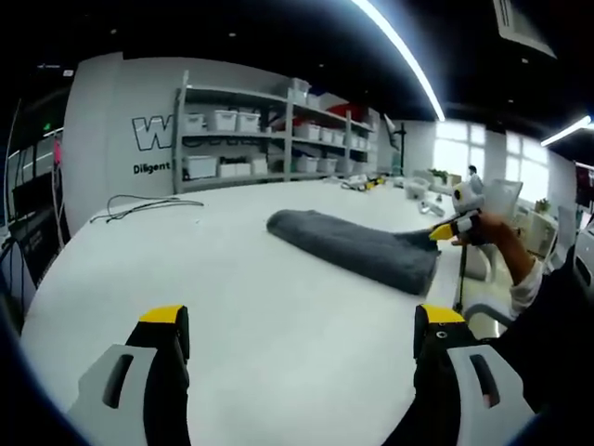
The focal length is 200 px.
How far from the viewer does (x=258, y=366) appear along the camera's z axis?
0.146 m

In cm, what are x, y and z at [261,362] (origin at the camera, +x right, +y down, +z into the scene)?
(-3.8, 13.5, 15.0)

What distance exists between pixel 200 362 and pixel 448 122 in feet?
23.234

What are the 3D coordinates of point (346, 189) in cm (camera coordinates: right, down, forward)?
(30.3, -21.7, 127.3)

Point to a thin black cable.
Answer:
(139,206)

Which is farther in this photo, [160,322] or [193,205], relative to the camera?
[193,205]

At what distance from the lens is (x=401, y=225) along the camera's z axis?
575mm

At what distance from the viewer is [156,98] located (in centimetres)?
179.6

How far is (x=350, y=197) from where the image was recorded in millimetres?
974

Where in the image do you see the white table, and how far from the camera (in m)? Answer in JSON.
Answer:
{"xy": [232, 280], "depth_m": 0.280}

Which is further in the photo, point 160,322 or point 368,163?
point 368,163

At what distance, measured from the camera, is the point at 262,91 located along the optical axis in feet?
9.628

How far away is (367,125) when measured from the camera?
4.327 m

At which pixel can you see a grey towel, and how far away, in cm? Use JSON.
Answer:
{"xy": [357, 245], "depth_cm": 33.7}

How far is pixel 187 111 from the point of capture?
216.2 cm

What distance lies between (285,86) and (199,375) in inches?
143.22

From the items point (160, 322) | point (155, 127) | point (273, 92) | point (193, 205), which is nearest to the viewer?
point (160, 322)

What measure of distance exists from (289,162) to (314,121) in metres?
1.793

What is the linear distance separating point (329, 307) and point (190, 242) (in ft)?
1.101

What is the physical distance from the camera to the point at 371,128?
455.6 centimetres
